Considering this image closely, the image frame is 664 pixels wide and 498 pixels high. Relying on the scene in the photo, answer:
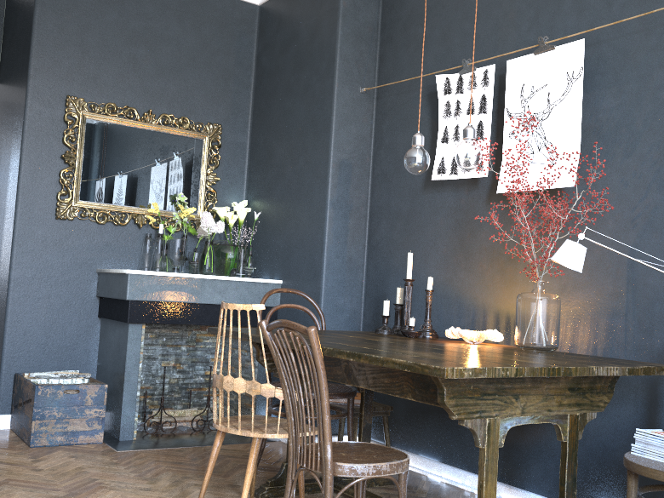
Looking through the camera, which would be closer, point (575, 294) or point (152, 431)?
point (575, 294)

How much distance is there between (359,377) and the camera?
9.25ft

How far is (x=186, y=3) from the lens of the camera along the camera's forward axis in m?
5.15

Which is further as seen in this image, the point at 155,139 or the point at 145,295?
the point at 155,139

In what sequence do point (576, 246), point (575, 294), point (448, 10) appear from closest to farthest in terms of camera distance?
point (576, 246) → point (575, 294) → point (448, 10)

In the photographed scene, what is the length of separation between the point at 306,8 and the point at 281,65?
1.41 ft

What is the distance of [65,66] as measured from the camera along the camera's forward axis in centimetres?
472

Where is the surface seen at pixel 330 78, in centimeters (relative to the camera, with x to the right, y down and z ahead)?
(-1, -102, 453)

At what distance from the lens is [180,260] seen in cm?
487

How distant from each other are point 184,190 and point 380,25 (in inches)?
66.5

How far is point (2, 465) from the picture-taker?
3.63 metres

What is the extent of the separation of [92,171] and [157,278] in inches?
35.9

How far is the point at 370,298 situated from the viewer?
4.51 meters

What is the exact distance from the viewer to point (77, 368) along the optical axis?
473cm

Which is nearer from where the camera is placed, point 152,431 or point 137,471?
point 137,471

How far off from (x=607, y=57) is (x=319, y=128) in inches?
73.8

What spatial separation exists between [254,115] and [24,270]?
6.10 feet

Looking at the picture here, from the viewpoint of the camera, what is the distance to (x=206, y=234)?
5.06 m

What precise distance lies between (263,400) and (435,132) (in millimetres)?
2006

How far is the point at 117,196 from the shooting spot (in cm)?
486

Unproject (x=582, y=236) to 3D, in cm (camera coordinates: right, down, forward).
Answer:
(87, -4, 260)

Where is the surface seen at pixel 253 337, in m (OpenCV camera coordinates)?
(-0.31, 0.35, 3.03)

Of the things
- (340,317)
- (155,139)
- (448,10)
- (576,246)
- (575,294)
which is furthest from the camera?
(155,139)
